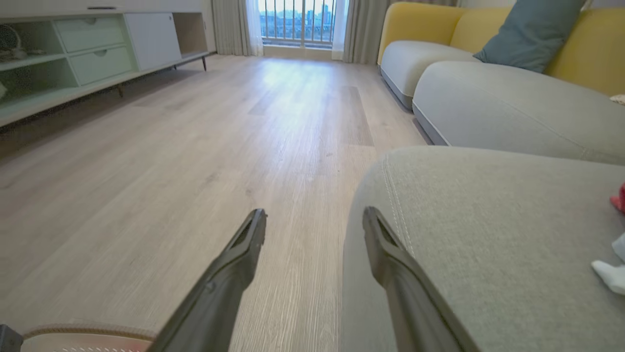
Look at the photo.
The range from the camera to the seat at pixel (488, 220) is 8.9 in.
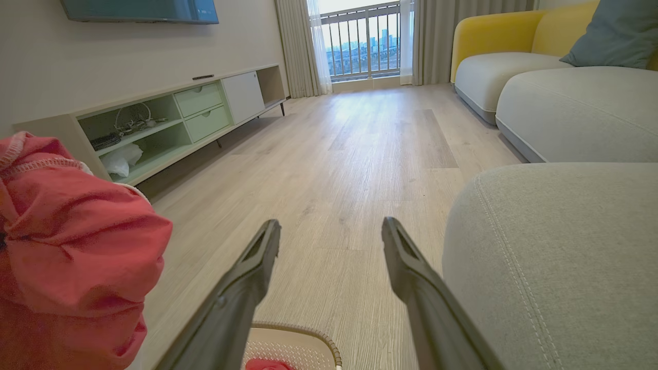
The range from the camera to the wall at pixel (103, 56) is 52.0 in.
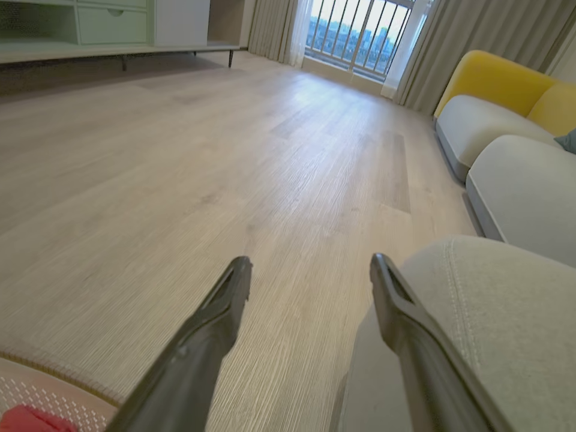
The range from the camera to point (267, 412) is 18.2 in.
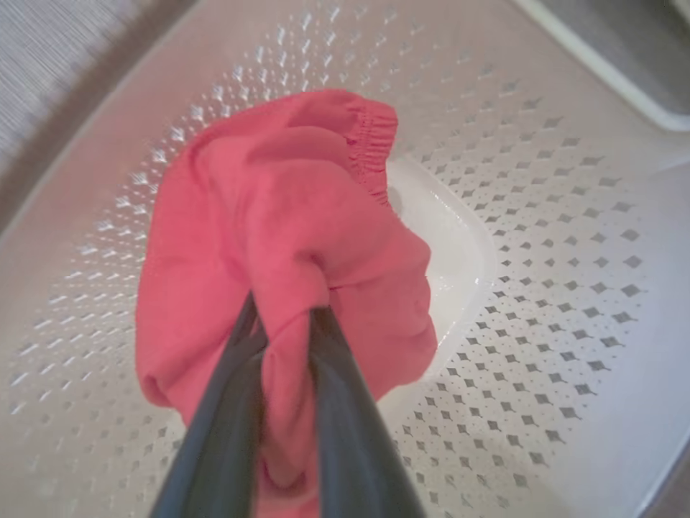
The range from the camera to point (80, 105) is 9.0 in.
